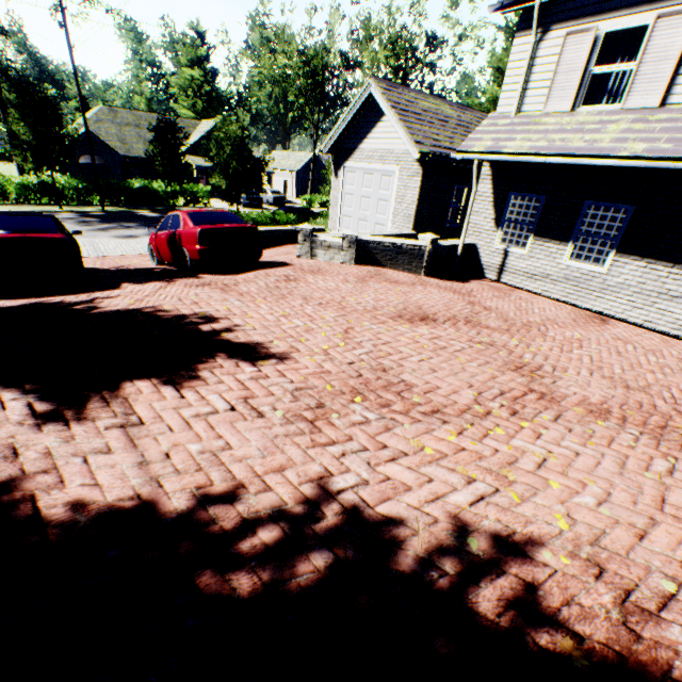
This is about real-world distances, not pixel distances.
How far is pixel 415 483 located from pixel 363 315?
3871 millimetres

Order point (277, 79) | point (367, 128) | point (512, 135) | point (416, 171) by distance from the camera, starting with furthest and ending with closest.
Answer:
point (277, 79) → point (367, 128) → point (416, 171) → point (512, 135)

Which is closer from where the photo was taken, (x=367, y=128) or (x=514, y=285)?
(x=514, y=285)

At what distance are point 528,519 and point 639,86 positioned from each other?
954 centimetres

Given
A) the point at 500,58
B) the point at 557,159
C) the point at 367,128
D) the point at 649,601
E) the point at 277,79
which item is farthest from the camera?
the point at 277,79

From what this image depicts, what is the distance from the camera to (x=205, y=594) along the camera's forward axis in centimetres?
217

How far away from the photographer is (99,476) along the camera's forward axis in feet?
9.42

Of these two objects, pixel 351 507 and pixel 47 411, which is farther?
pixel 47 411

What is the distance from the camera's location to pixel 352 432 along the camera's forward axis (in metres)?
3.62

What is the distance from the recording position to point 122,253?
1512cm

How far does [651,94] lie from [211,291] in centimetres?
1015

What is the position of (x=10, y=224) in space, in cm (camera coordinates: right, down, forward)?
(-681, -240, 702)

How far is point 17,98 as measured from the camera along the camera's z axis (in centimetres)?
2002

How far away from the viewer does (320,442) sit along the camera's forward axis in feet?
11.3

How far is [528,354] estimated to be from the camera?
605 cm

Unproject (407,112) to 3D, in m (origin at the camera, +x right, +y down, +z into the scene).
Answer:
(2.40, -8.22, 12.27)

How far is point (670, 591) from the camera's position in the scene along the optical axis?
2535 millimetres

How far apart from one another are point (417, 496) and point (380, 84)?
14079 millimetres

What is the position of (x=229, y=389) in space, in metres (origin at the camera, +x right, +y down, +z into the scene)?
(-1.34, 0.58, 4.11)

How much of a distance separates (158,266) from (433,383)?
31.7 ft

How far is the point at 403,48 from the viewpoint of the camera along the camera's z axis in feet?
122

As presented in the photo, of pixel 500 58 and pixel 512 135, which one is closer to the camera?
pixel 512 135

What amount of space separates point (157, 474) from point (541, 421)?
14.1ft
